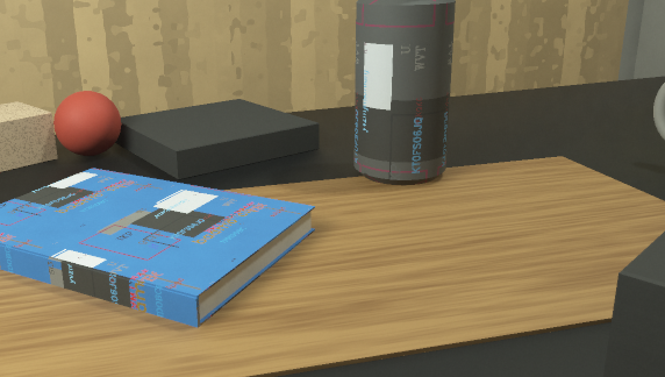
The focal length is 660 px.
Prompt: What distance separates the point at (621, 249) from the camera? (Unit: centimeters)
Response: 38.6 centimeters.

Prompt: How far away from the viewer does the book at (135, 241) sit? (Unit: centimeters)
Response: 34.9 centimeters.

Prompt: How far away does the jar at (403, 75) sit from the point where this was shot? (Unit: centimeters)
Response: 45.2 centimeters.

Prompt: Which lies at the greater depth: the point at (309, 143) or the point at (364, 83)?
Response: The point at (309, 143).

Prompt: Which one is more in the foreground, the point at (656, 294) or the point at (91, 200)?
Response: The point at (656, 294).

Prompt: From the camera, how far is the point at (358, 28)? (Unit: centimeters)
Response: 46.5 centimeters.

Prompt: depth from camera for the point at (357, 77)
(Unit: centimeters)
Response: 47.8 centimeters.

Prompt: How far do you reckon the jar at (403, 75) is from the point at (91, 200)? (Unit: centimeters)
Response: 22.4 centimeters.

